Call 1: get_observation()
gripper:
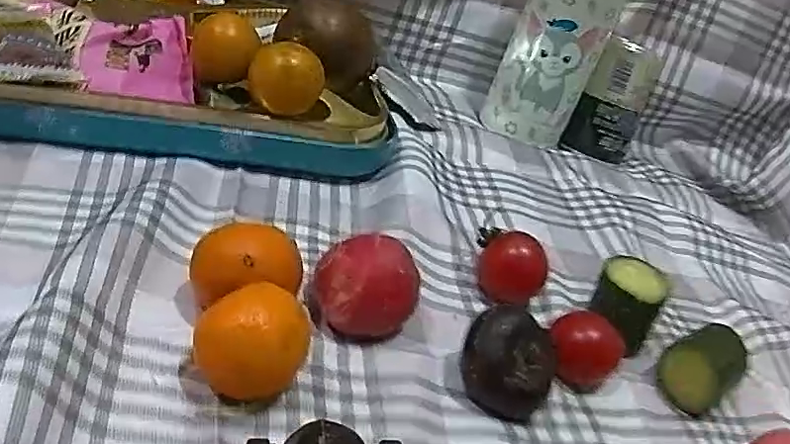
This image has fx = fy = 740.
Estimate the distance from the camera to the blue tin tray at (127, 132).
roughly 35.5 cm
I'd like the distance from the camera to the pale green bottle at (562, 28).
roughly 46.9 cm
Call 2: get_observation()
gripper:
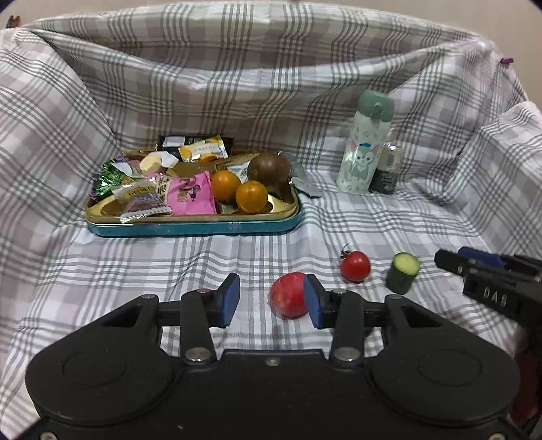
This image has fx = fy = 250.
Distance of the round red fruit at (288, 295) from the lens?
roughly 22.0 cm
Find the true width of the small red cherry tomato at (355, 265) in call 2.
roughly 3.8 cm
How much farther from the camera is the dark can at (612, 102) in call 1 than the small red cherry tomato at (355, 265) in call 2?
24.8 cm
